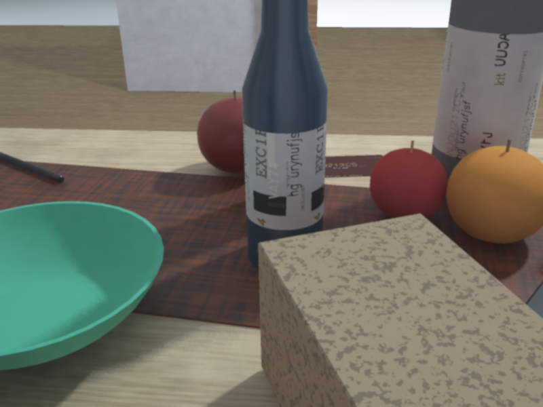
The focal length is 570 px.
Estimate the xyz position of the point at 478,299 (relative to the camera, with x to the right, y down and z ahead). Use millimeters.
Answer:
(95, 44, 265)

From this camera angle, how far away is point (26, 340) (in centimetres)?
37.1

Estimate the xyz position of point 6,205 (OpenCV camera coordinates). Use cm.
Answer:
(-25.2, 0.2, 54.7)

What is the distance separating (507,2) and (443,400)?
0.363 metres

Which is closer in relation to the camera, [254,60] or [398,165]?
[254,60]

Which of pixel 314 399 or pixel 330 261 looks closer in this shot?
pixel 314 399

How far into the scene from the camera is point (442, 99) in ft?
1.752

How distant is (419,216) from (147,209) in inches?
11.21

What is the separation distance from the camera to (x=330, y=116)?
2.798 metres

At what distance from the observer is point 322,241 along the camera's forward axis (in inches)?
12.24

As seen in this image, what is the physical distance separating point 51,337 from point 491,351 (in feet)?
0.893

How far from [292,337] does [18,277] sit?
0.253 m

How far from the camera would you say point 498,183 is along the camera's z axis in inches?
17.12

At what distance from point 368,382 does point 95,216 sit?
11.68 inches

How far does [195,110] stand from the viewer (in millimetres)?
2893

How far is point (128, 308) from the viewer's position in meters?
0.342

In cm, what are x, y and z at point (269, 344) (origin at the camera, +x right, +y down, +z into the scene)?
(-0.1, 8.0, 32.3)

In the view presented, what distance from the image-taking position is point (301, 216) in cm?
41.8

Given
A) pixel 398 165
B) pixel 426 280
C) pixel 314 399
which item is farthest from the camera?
pixel 398 165

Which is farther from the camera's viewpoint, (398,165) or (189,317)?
(398,165)

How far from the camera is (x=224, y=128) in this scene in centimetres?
55.9

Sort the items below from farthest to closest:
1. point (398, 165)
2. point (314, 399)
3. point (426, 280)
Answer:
point (398, 165) → point (426, 280) → point (314, 399)

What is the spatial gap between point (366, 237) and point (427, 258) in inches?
1.41
